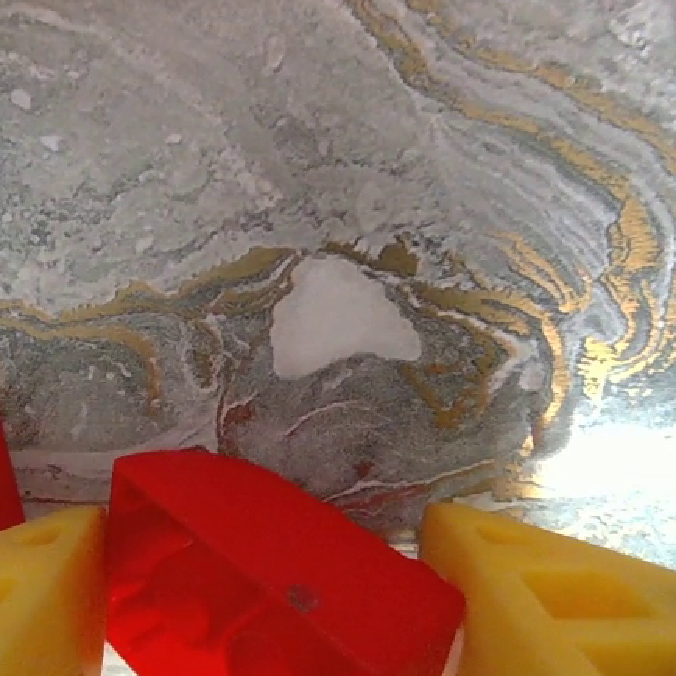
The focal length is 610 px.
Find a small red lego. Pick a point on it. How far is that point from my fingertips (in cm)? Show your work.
Where the fingertips would meet: pixel (265, 540), depth: about 9.3 cm
Small red lego: pixel (243, 581), depth: about 7.2 cm
Forward = object depth - fingertip depth = 7.2 - 9.3 = -2.1 cm
Right of the fingertips: about -0.3 cm
Down from the fingertips: about -0.3 cm
Distance = sqrt(forward^2 + right^2 + down^2) = sqrt((-2.1)^2 + (-0.3)^2 + (-0.3)^2) = 2.1 cm
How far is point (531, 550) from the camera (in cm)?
7.3
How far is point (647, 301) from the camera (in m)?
0.084
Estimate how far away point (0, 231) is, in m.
0.090
